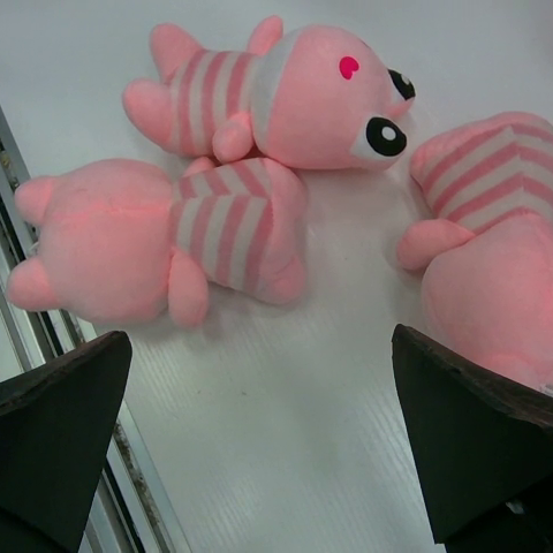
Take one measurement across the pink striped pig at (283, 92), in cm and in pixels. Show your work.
Real size ≈ 19.4 cm
Edges: (136, 79), (410, 104)
Apparent size = √((410 - 136)² + (104 - 79)²) = 275 px
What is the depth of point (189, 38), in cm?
33.8
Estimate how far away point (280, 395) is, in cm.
31.4
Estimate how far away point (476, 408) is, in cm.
8.6
